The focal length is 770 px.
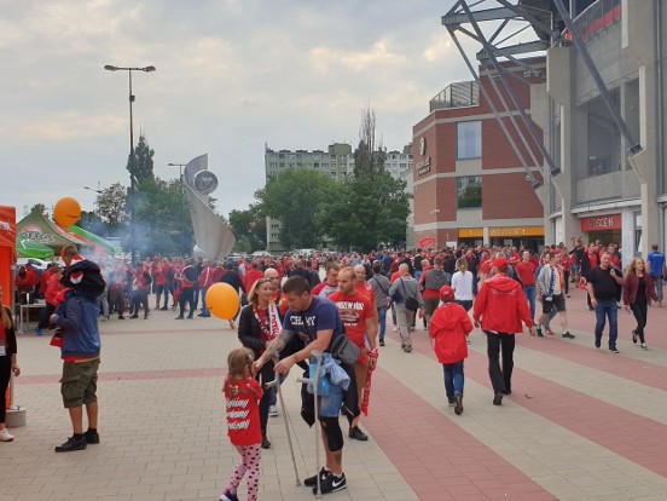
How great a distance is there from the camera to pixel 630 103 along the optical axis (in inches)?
1250

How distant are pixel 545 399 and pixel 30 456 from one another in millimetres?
5586

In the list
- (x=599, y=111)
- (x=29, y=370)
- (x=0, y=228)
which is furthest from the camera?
(x=599, y=111)

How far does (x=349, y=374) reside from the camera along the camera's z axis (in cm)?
621

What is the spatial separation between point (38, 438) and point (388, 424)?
3.57m

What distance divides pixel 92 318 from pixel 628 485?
5018 millimetres

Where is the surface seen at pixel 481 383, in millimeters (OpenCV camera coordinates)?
(2014, 1800, 10311)

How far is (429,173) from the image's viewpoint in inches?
2391

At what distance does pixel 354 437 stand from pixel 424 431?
2.43 ft

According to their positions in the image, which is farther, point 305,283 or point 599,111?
point 599,111

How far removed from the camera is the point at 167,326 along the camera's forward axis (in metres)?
20.7

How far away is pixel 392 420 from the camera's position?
8266mm

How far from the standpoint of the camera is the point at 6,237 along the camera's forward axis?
8.21 meters

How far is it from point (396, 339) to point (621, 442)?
895 centimetres

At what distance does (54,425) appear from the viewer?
852 centimetres

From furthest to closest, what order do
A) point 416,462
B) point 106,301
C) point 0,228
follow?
1. point 106,301
2. point 0,228
3. point 416,462

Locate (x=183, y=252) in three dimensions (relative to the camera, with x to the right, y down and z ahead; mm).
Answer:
(-13838, 168, 71651)

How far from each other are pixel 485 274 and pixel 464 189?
40893 millimetres

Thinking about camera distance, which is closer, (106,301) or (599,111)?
(106,301)

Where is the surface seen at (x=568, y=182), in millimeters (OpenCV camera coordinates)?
(11947, -3472, 38287)

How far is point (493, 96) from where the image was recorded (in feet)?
183

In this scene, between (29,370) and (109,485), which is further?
(29,370)

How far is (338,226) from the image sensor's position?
5842 cm
